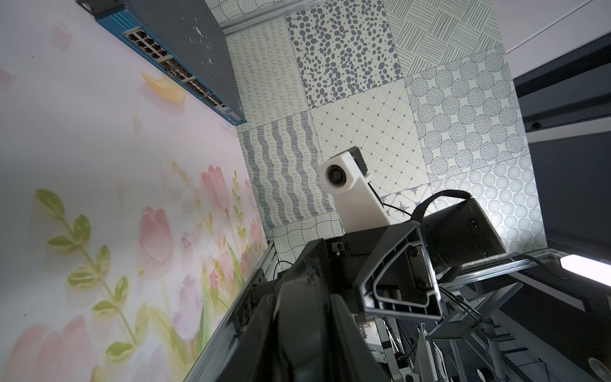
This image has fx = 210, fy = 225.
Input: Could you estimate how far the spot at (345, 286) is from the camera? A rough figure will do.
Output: about 22 centimeters
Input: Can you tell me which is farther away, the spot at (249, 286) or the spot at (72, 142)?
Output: the spot at (249, 286)
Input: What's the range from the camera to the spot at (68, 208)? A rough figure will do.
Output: about 19 centimeters
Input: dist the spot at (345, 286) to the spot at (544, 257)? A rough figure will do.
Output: about 94 centimeters
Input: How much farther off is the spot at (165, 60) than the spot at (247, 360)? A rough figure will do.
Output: about 30 centimeters
